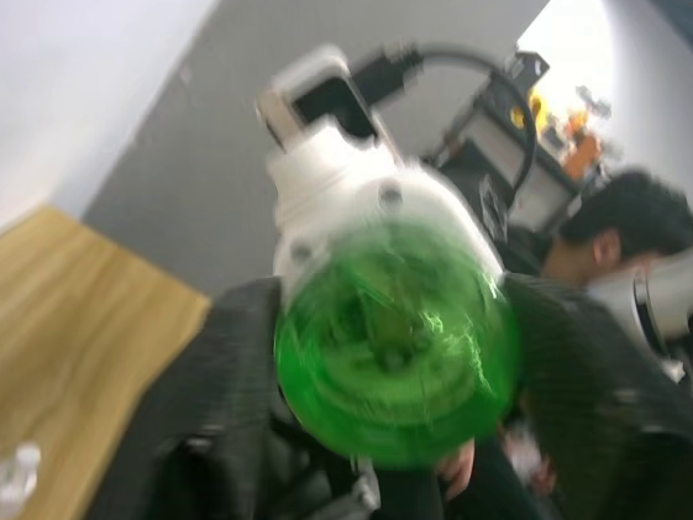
1. As seen in the photo, which lies farther from the camera: the person at (626, 222) or the heater at (348, 174)?
the person
2. As seen in the photo, which lies farther from the camera: the point at (29, 288) or the point at (320, 372)?
the point at (29, 288)
3. As seen in the photo, which lies farther from the camera: the point at (8, 308) or the point at (552, 339)?
the point at (8, 308)
4. As seen in the photo, which lies farther from the camera: the point at (131, 138) or the point at (428, 369)?
the point at (131, 138)
